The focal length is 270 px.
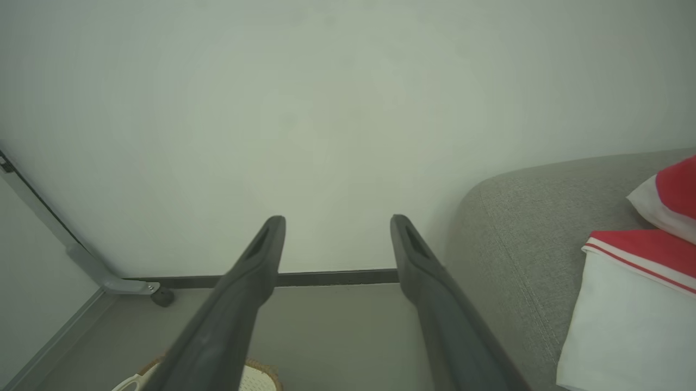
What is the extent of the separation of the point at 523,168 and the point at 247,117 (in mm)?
481

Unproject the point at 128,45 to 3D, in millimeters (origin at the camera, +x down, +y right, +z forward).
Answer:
(-293, -375, 430)

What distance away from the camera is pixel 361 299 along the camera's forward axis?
67.1 cm

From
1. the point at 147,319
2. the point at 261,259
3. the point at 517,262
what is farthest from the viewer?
the point at 147,319

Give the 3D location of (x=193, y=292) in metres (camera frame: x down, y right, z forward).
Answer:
(0.233, -0.476, 0.803)

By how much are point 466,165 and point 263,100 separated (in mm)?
379

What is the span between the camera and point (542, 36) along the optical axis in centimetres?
35.4

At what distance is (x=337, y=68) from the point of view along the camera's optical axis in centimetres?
41.5

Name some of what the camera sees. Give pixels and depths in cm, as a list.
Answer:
- seat (516, 239): 30.1 cm

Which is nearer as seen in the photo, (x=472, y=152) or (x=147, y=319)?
(x=472, y=152)

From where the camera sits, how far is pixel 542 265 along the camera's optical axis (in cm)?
26.0

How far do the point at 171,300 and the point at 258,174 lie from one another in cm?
52.7

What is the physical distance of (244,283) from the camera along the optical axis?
0.084 metres

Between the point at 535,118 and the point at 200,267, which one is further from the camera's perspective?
the point at 200,267

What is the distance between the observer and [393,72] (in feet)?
1.336

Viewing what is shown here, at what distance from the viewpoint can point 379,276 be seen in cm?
68.5

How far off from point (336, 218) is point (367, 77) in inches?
11.40

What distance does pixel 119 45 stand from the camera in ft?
1.418
